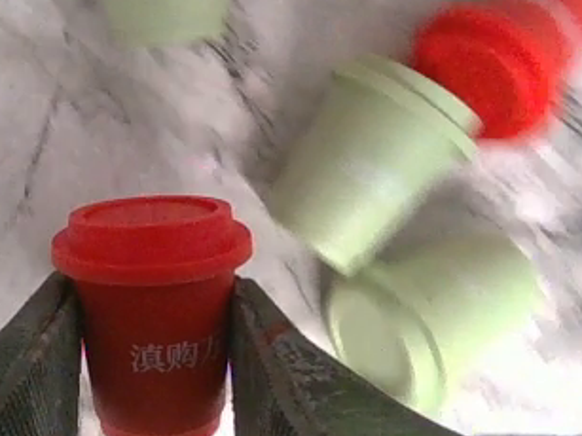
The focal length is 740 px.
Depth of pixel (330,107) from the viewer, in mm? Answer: Maybe 165 millimeters.
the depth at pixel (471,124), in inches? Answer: It's 6.5 inches away.
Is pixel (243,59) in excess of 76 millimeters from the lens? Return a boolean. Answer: true
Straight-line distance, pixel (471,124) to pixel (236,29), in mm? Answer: My estimate is 57 millimeters.
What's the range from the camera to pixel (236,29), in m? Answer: Roughly 0.176 meters.
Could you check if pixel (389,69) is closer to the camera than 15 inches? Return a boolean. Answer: true
